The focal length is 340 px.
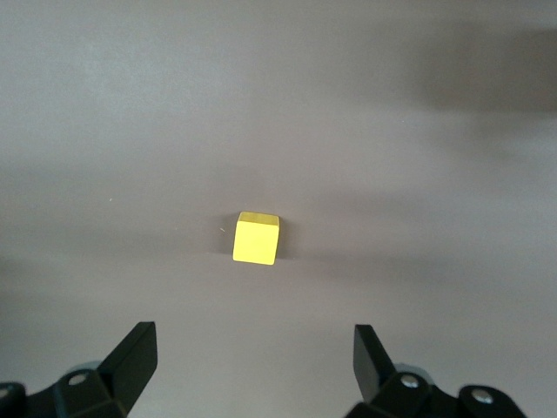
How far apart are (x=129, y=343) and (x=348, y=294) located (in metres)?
0.37

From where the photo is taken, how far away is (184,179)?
42.7 cm

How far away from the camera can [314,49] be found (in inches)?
15.35

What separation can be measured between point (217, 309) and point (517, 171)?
43.4cm

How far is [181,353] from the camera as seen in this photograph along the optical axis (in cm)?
48.7

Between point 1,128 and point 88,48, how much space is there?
0.15 metres

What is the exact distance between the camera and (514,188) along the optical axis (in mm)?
427

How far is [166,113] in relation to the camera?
408 millimetres

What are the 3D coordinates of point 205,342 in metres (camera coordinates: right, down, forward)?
(-0.108, 0.190, 0.483)

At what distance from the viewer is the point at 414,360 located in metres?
0.49

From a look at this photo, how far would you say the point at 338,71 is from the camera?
0.40 metres

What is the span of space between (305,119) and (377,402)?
1.162 ft

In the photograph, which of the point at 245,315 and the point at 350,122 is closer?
the point at 350,122

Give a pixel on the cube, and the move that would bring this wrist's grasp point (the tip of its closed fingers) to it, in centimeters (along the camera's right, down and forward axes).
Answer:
[257, 238], offset (-1.7, -2.7, 23.0)

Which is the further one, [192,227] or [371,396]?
[192,227]

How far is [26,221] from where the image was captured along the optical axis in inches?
17.39

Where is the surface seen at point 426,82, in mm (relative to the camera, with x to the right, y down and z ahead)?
(173, -152, 398)

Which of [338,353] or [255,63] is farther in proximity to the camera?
[338,353]
